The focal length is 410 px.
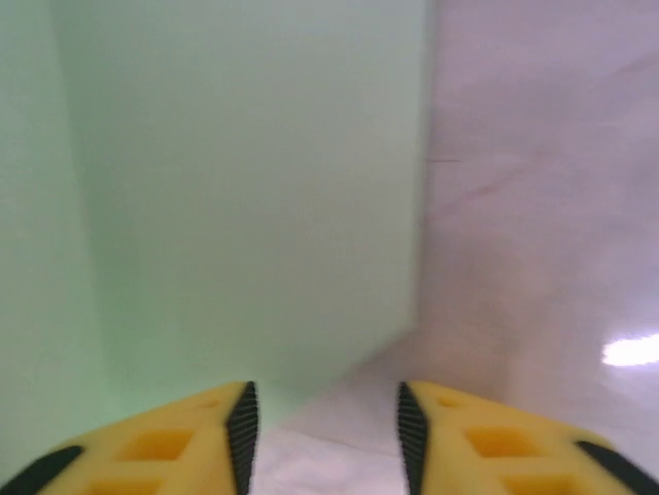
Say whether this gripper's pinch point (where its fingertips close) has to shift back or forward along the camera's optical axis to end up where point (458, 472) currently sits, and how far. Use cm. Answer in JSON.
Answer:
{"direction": "back", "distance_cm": 3.6}

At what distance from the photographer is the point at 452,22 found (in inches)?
2.86

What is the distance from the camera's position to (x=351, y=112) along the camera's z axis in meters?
0.083

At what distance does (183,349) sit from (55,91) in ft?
0.261

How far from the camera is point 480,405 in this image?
0.075m

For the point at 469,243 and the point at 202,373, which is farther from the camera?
the point at 202,373

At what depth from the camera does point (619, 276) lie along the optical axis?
0.241 feet

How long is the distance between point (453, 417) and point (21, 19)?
0.468 feet

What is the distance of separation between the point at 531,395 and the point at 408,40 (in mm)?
76

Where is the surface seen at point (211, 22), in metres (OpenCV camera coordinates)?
(-0.025, -0.050, 0.089)

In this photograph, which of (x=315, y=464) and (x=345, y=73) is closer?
(x=345, y=73)

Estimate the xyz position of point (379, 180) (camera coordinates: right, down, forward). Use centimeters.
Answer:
(1.2, -1.4, 8.5)

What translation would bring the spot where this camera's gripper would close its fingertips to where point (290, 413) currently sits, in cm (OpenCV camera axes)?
(-1.0, 0.9, 1.6)

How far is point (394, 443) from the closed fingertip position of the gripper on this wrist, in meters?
0.022

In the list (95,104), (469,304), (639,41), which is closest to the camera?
(639,41)

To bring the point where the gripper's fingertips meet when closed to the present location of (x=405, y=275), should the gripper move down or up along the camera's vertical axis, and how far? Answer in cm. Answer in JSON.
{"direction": "up", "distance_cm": 2.9}

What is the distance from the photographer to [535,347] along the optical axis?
0.082 metres

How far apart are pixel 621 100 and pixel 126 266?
0.122m

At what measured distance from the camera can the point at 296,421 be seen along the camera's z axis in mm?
108

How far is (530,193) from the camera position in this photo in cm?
7.5

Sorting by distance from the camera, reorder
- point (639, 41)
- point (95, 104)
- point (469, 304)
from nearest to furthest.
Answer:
1. point (639, 41)
2. point (469, 304)
3. point (95, 104)

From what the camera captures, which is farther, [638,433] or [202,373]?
[202,373]

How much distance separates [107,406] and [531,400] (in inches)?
5.10

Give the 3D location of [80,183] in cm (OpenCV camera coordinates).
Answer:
(-6.9, -1.9, 11.5)

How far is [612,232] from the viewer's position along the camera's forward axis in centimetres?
7.2

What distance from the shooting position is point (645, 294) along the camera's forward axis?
0.073 meters

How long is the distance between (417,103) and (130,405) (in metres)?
0.126
